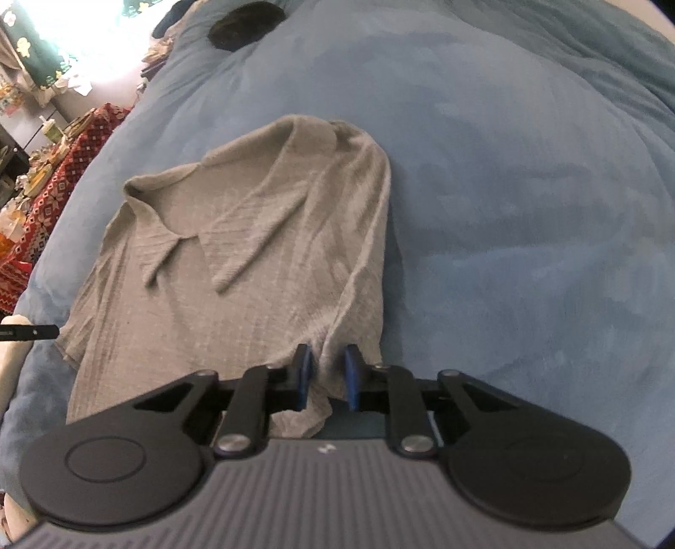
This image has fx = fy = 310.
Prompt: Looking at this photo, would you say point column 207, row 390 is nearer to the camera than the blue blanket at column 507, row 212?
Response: yes

